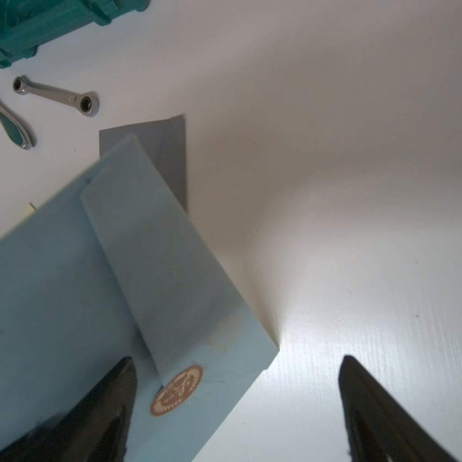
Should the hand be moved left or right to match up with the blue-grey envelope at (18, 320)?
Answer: Left
